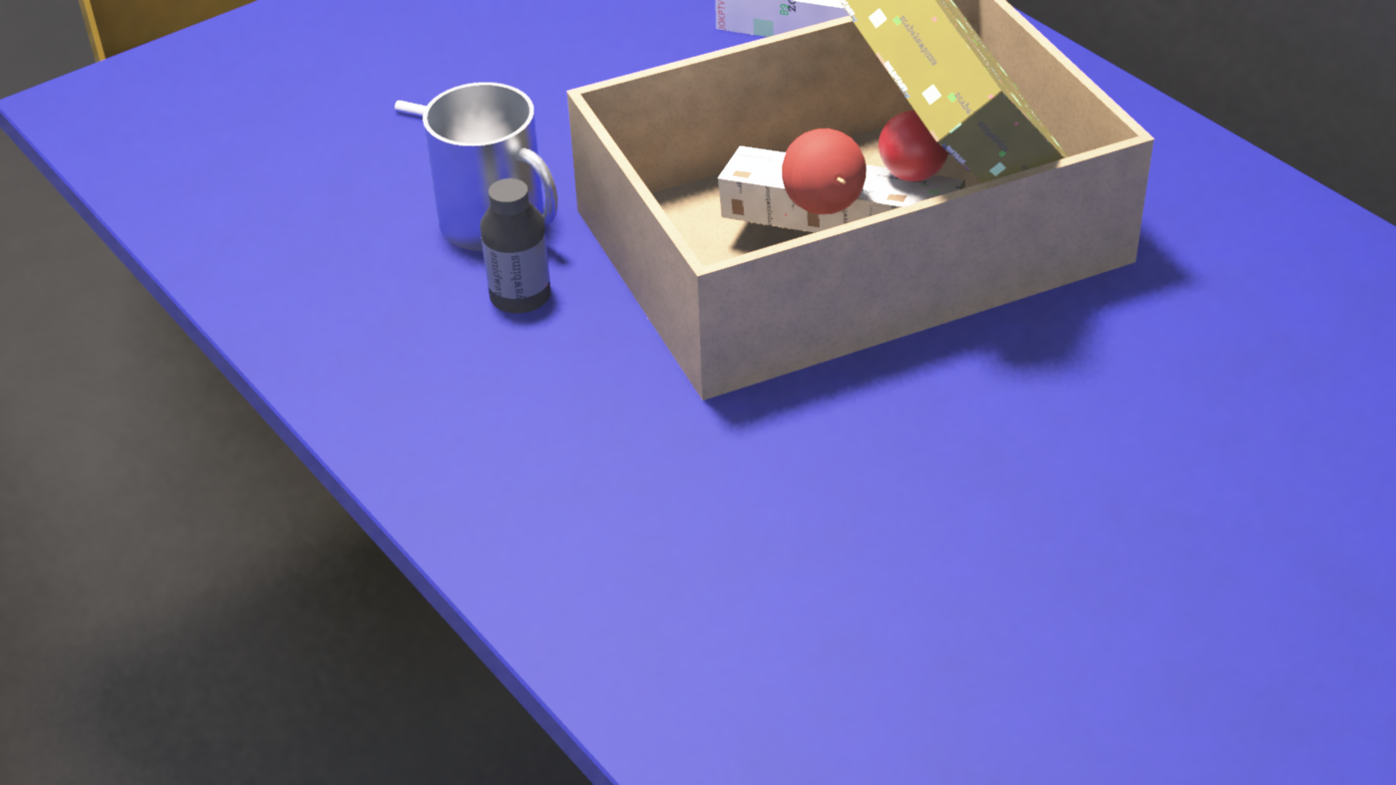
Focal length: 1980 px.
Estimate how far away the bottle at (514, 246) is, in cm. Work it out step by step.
Physical size ~ 10.9 cm
Edge pixels: (506, 178), (522, 312)
Size in pixels = sqrt((522 - 506)**2 + (312 - 178)**2) = 135 px
Depth = focal length * physical size / size in pixels = 1980 * 10.9 / 135 = 159.9 cm
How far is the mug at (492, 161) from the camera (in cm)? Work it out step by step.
Physical size ~ 9.1 cm
Edge pixels: (432, 179), (536, 149)
Size in pixels = sqrt((536 - 432)**2 + (179 - 149)**2) = 108 px
Depth = focal length * physical size / size in pixels = 1980 * 9.1 / 108 = 166.8 cm
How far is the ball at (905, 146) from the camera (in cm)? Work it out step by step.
Physical size ~ 5.3 cm
Edge pixels: (887, 122), (930, 177)
Size in pixels = sqrt((930 - 887)**2 + (177 - 122)**2) = 70 px
Depth = focal length * physical size / size in pixels = 1980 * 5.3 / 70 = 149.9 cm
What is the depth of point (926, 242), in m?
1.473
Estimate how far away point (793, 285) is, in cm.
144.3
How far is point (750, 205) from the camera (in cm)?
157.5
